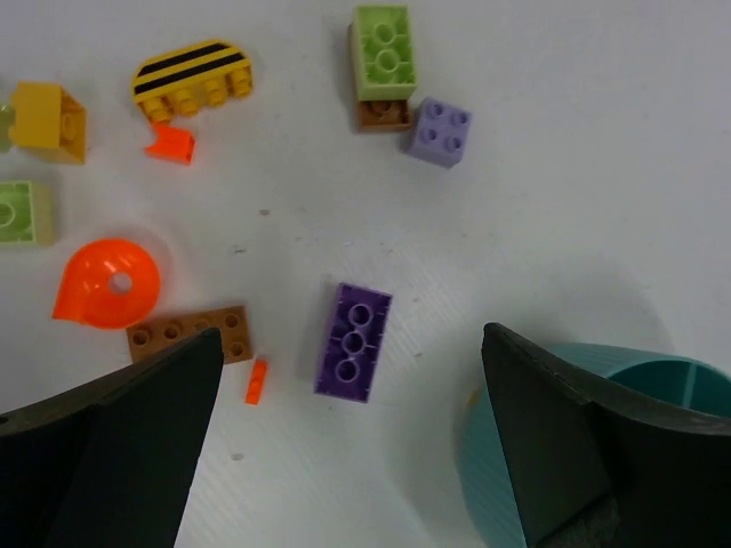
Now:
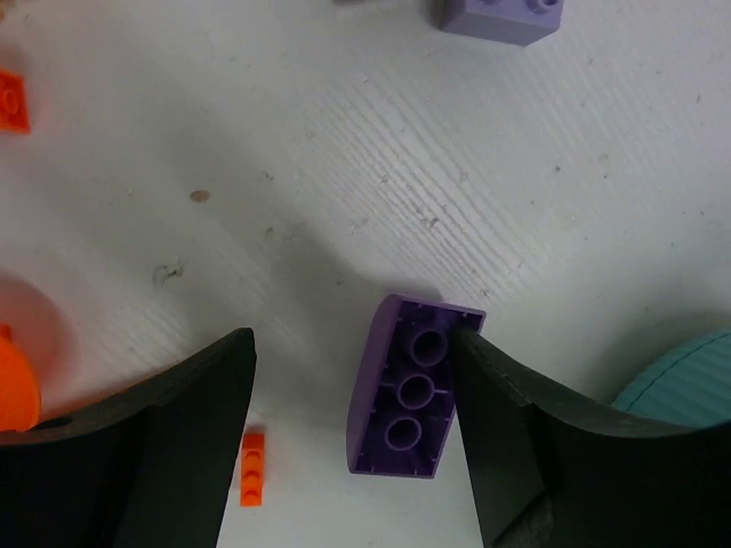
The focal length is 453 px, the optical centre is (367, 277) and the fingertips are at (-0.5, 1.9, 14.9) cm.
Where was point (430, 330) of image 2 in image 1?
[361, 305]
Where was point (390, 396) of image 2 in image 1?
[337, 345]
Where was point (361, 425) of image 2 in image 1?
[320, 362]
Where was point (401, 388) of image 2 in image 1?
[344, 340]
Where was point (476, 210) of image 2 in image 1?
[415, 250]
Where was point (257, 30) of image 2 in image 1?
[312, 139]
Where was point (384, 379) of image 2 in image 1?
[334, 335]
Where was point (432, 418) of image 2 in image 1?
[364, 361]
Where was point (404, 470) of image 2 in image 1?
[348, 396]
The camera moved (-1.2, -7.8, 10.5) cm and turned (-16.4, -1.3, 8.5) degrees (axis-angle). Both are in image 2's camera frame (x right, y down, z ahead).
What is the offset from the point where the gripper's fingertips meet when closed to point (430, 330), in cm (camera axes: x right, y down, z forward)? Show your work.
In image 1: (361, 305)
Lens distortion: small
With the camera's turn undone = (361, 305) rotated by (16.4, 1.3, -8.5) degrees = (366, 174)
Disparity in y = 174 - 330 = -156 px
Pixels from centre = 174 - 277 = -103 px
Depth = (focal length * move down - pixels from centre * move ahead) / disparity = (453 * (-7.8) - (-103) * 10.5) / (-156) = (-3533.4 - (-1081.5)) / (-156) = -2451.9 / (-156) = 15.7 cm
Right of the camera = (x - centre x) * depth / focal length = (430 - 367) * 15.7 / 453 = 2.2 cm
Down from the camera = (y - centre y) * depth / focal length = (330 - 277) * 15.7 / 453 = 1.8 cm
From the fingertips = (right, down, depth) - fingertips = (2.2, 1.8, 15.7) - (-0.5, 1.9, 14.9) = (2.7, -0.1, 0.8) cm
Between the fingers? maybe
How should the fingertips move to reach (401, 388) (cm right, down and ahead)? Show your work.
In image 1: (344, 340)
Lens distortion: small
With the camera's turn undone = (344, 340) rotated by (16.4, 1.3, -8.5) degrees = (354, 212)
Disparity in y = 212 - 388 = -176 px
Pixels from centre = 212 - 277 = -65 px
Depth = (focal length * move down - pixels from centre * move ahead) / disparity = (453 * (-7.8) - (-65) * 10.5) / (-176) = (-3533.4 - (-682.5)) / (-176) = -2850.9 / (-176) = 16.2 cm
Right of the camera = (x - centre x) * depth / focal length = (401 - 367) * 16.2 / 453 = 1.2 cm
Down from the camera = (y - centre y) * depth / focal length = (388 - 277) * 16.2 / 453 = 4.0 cm
From the fingertips = (right, down, depth) - fingertips = (1.2, 4.0, 16.2) - (-0.5, 1.9, 14.9) = (1.7, 2.1, 1.3) cm
Between the fingers? no
